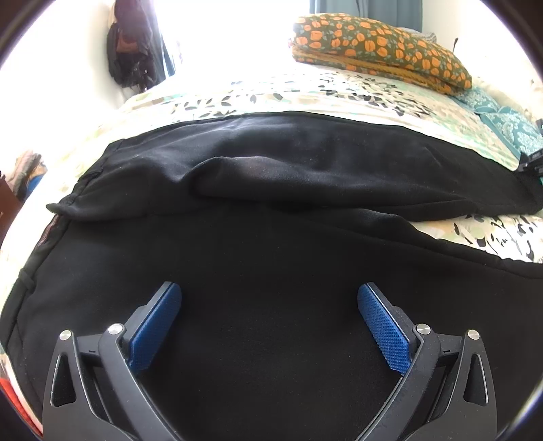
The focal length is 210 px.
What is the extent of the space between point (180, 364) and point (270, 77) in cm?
60.6

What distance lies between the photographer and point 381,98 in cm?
39.0

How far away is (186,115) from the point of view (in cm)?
29.6

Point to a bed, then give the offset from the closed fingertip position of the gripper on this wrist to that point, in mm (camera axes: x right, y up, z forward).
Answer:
(305, 91), offset (72, 298, 219)

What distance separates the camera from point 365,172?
0.153m

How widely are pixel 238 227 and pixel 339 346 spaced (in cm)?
9.0

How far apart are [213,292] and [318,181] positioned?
9.4 cm

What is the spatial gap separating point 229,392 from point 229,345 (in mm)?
25

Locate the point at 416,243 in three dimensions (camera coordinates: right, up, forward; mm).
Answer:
(97, -12, 113)

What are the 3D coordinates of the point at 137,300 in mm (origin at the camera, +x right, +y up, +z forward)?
(-80, -46, 104)

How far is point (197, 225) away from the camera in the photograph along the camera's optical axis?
131 mm

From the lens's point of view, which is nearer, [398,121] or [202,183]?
[202,183]

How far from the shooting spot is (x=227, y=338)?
9.3 cm

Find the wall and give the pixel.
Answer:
[68,62]

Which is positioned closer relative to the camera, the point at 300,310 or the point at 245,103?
the point at 300,310

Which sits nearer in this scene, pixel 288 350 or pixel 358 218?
pixel 288 350

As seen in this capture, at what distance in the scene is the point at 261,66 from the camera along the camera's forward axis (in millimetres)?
636

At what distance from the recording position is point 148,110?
0.364 meters

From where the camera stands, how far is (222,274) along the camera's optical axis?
11.3 cm
